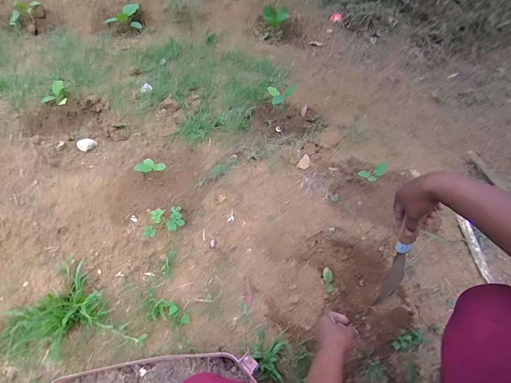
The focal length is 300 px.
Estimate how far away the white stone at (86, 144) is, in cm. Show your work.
Edge pixels: (76, 144), (97, 144)
Actual size: about 7.1 cm
Size in the image = 97 - 76 = 21 px
Distance = focal length * actual size / size in the image = 300 * 7.1 / 21 = 101.4 cm
